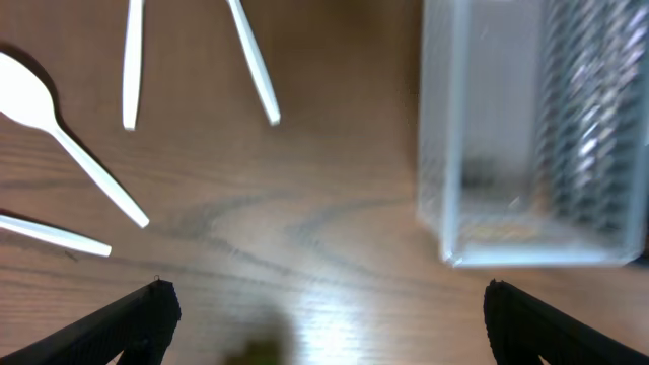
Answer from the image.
sideways move to the white utensil handle at (x=104, y=180) = 18.2 cm left
the white spoon at (x=25, y=97) horizontal side vs hand = left
TCP advance needed to reach the white spoon at (x=25, y=97) = 18.3 cm
up/down move to align with the white spoon at (x=25, y=97) (tool frame) = 2.1 cm up
gripper approach offset of the white utensil handle at (x=104, y=180) = 17.0 cm
